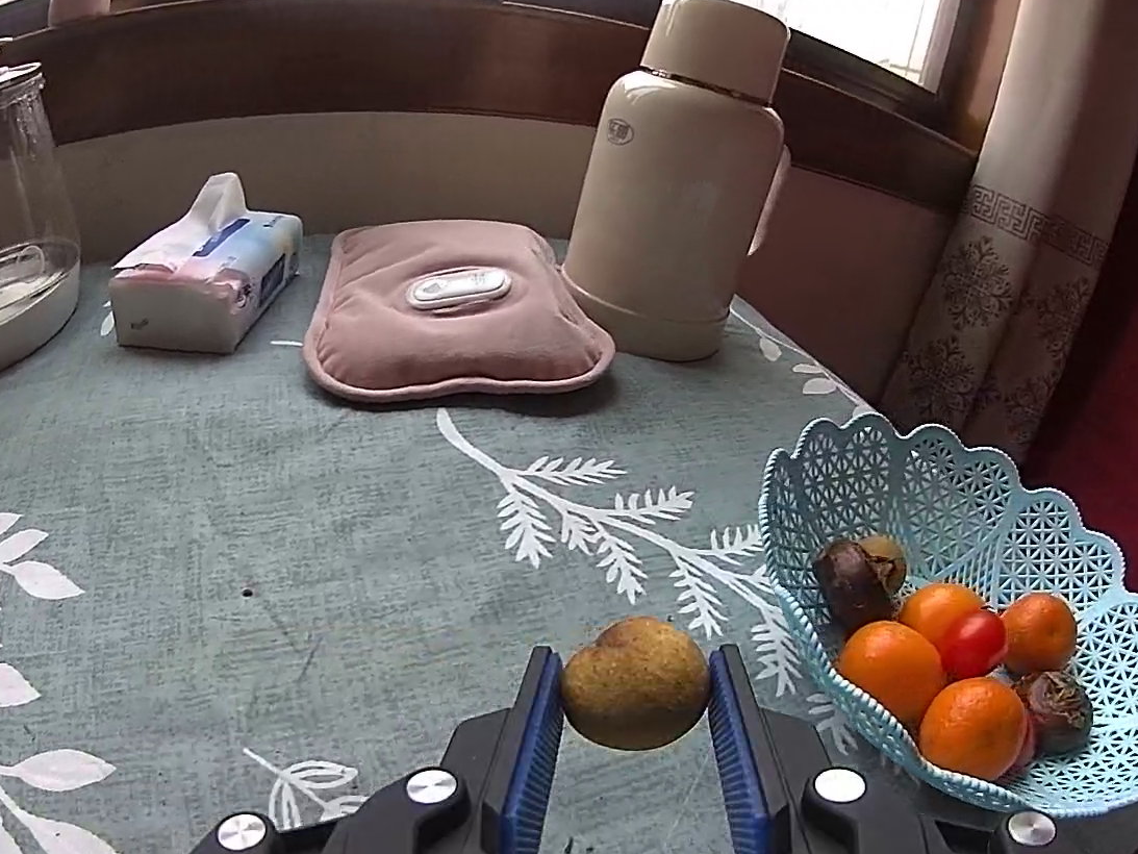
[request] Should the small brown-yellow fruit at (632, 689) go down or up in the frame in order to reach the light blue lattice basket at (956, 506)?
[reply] up
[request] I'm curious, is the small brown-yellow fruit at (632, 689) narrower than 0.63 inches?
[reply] no
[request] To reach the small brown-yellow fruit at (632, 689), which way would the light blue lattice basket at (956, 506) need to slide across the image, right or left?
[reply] left
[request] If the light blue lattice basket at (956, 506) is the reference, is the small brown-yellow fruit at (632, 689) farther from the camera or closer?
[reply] closer
